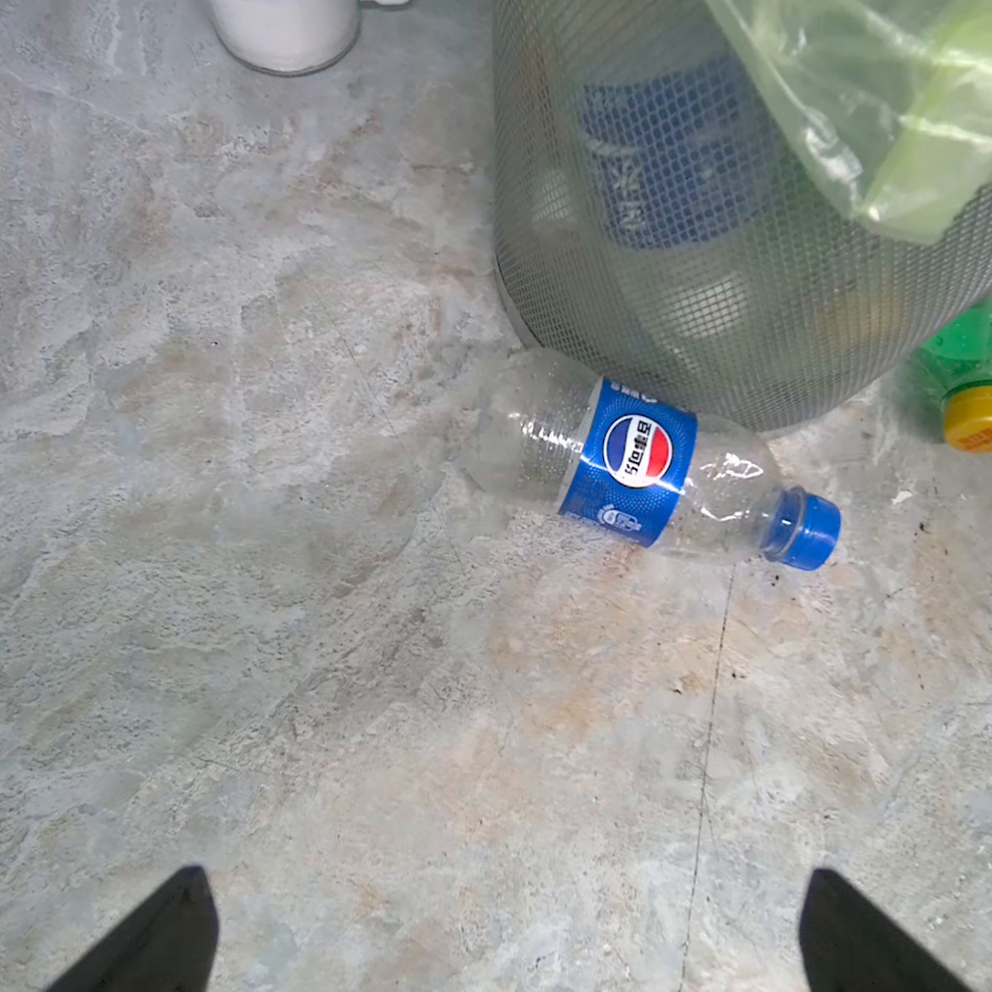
Question: If the blue-labelled bottle @ (581, 447) tows the green bottle @ (987, 350) behind it, which way is the pair heading in the image, right or left?
Answer: left

Question: If a printed copy of the photo were rotated by 180 degrees once, where would the green bottle @ (987, 350) be, left or right?
Answer: left

